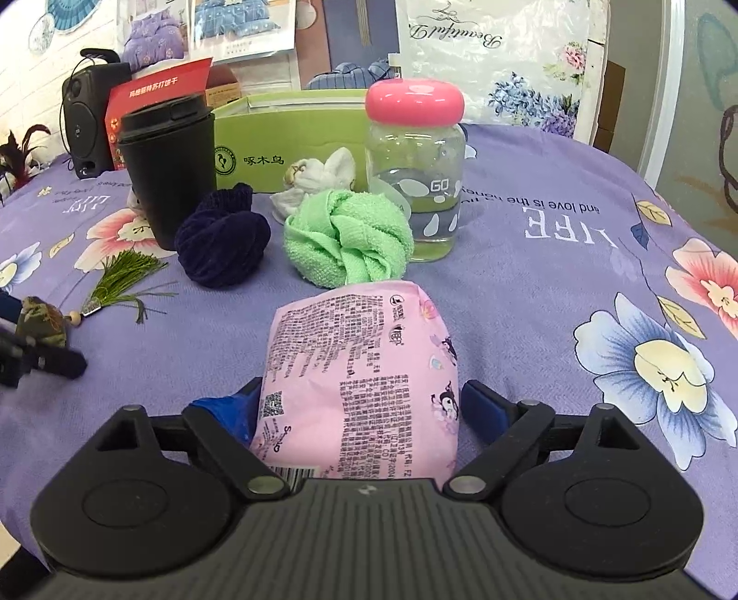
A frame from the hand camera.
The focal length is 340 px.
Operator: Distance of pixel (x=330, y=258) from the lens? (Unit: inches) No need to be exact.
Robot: Roughly 8 in from the viewpoint.
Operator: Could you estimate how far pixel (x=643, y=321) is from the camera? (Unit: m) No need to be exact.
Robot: The depth is 0.18 m.
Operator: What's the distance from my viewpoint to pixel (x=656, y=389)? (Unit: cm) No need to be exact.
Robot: 14 cm from the camera.
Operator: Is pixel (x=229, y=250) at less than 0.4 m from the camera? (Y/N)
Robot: Y
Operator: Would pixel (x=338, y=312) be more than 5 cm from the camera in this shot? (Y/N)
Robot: Y
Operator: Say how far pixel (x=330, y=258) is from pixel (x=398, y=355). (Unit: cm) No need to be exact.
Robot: approx 11 cm
